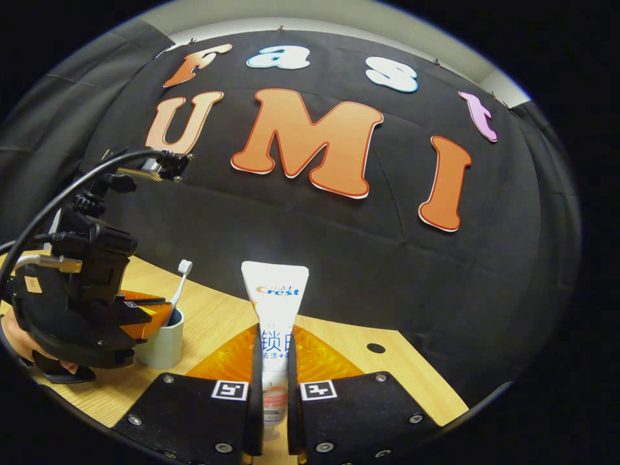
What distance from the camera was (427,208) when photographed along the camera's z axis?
1.449 feet

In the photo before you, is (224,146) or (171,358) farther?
(224,146)

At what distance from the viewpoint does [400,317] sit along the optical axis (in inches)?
19.27

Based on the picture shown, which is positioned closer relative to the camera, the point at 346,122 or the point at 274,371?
the point at 274,371

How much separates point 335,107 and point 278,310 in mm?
517

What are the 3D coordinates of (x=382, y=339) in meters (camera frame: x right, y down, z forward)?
(0.197, 0.298, 0.435)

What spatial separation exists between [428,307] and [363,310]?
197 mm

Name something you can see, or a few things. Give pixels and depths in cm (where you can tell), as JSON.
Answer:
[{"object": "toothpaste", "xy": [275, 323], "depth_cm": 12.3}, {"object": "toothbrush", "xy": [178, 287]}, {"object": "grey cup", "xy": [160, 345], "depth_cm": 14.9}]

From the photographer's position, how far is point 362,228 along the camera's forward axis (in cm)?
46.1

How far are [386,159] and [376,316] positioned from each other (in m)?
0.443

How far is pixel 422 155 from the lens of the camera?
42.6cm

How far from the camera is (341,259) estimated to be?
1.558 ft

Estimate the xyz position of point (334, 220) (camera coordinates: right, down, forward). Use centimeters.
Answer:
(5.7, -3.0, 46.3)

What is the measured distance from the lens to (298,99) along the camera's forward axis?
1.404 feet

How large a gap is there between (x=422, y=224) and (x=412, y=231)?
0.033 m

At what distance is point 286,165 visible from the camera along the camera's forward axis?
17.78 inches

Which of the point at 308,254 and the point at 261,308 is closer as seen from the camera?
the point at 261,308

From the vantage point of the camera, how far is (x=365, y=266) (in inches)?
18.65
